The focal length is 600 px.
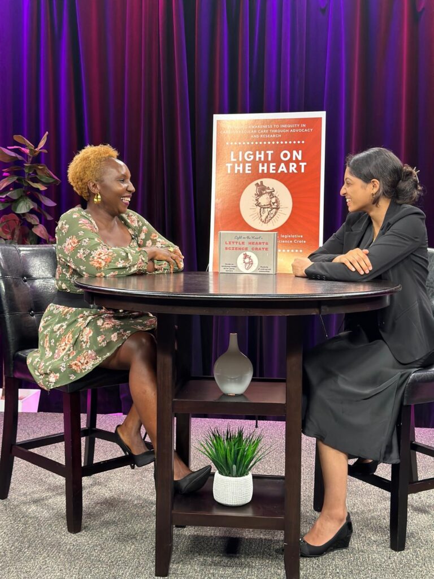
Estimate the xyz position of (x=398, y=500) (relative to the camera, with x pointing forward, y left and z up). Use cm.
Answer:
(204, -61, -71)

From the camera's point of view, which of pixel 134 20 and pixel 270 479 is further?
pixel 134 20

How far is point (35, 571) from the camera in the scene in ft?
6.21

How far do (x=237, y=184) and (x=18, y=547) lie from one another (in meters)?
2.31

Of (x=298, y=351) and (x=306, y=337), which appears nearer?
(x=298, y=351)

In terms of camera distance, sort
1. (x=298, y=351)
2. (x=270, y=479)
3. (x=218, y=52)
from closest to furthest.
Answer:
(x=298, y=351) < (x=270, y=479) < (x=218, y=52)

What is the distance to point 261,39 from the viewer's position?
3.69m

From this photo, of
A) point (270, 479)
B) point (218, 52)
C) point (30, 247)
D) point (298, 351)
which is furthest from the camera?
point (218, 52)

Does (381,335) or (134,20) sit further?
(134,20)

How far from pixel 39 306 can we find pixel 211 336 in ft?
5.03

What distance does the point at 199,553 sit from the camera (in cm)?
204

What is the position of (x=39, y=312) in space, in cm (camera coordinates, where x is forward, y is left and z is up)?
(257, 76, -10)

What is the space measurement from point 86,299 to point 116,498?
102 centimetres

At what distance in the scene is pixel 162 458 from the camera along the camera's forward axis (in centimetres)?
186

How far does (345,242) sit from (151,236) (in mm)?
888

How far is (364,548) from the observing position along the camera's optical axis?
6.81 ft

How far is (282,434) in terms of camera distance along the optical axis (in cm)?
352

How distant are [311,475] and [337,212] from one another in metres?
1.67

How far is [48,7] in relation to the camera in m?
3.87

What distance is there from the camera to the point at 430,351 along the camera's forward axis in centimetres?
215

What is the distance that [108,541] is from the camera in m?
2.12

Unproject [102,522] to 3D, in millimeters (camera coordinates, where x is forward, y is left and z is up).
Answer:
(2277, 434, -878)

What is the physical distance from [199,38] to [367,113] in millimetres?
1126
